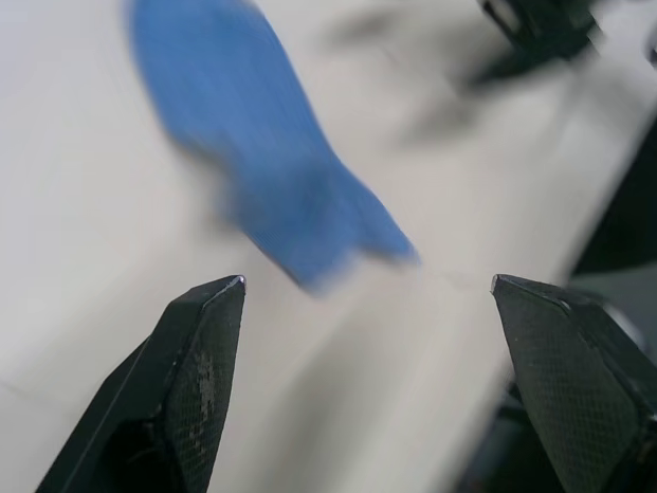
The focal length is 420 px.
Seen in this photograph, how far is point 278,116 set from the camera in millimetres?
204

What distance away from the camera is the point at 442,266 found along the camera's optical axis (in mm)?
201

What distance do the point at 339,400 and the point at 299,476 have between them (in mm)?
30

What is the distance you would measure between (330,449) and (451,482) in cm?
5.1

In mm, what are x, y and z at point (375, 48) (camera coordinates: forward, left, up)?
(258, -29, 122)

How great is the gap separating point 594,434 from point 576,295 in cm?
2.4

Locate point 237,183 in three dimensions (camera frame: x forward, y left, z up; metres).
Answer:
(0.185, 0.040, 0.028)

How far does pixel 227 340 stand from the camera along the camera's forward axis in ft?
0.29

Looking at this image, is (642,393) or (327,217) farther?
(327,217)

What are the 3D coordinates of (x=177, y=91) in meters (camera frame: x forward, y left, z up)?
(0.195, 0.070, 0.072)

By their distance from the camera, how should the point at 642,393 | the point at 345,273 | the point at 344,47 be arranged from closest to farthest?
the point at 642,393
the point at 345,273
the point at 344,47

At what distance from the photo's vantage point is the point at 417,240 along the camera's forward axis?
0.20m

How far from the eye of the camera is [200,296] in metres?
0.08

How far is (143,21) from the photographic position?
20.8 cm

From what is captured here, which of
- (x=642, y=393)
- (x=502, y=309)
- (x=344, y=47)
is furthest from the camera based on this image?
(x=344, y=47)

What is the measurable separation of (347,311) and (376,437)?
0.05 meters

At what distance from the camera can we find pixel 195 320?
0.236 feet

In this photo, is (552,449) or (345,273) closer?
(552,449)

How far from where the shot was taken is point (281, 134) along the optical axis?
0.20 metres

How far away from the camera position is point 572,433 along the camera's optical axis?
69 mm

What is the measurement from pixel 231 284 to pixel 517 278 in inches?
2.59

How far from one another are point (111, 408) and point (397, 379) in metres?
0.13
